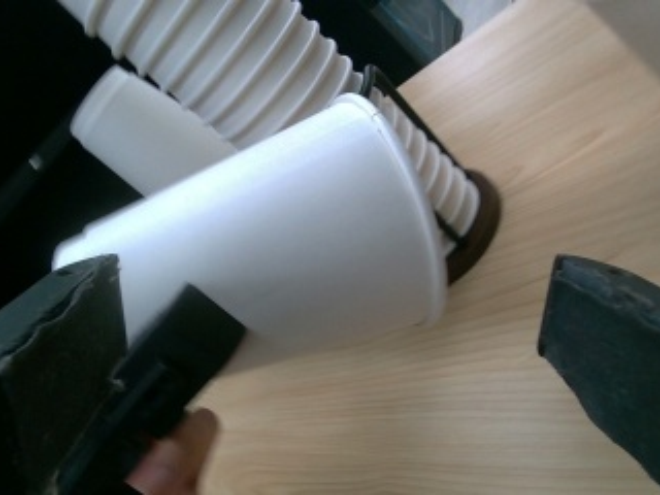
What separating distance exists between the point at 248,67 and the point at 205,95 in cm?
2.9

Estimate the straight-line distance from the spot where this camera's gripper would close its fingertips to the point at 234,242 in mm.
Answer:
34

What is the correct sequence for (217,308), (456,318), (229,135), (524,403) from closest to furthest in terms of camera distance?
(217,308), (524,403), (229,135), (456,318)

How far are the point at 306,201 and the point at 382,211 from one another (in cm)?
2.2

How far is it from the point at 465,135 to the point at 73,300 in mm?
375

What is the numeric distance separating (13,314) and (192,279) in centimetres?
6.8

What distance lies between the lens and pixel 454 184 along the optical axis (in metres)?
0.297

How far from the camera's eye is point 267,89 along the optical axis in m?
0.229

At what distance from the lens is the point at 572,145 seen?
0.295 m

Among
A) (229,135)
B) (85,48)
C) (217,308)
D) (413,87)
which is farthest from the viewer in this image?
(85,48)

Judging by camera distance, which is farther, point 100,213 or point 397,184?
point 100,213

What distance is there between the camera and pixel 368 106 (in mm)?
142

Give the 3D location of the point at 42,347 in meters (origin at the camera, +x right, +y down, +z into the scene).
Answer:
(-0.041, 0.014, 0.060)

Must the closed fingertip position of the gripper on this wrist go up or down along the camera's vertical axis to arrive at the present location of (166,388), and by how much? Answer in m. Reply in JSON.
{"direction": "down", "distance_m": 0.031}

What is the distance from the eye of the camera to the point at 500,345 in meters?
0.249

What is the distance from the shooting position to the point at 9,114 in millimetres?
1016

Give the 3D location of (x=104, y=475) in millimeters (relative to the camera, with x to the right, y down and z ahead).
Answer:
(-59, 59, 111)

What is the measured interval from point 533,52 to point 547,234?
0.201m

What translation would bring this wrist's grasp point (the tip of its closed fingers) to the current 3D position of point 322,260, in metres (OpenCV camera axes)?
(-0.002, -0.002, 0.020)

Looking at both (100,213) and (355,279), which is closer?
(355,279)

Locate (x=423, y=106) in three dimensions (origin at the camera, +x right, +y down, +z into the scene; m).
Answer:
(0.099, -0.150, 0.485)

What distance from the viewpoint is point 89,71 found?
3.875 feet

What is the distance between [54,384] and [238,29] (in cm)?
19.7

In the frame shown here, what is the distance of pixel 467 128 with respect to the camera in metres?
0.398

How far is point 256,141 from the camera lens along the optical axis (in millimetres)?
248

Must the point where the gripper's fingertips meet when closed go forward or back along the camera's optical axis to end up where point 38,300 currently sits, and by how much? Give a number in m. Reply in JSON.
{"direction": "back", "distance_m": 0.045}

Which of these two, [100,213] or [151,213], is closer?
[151,213]
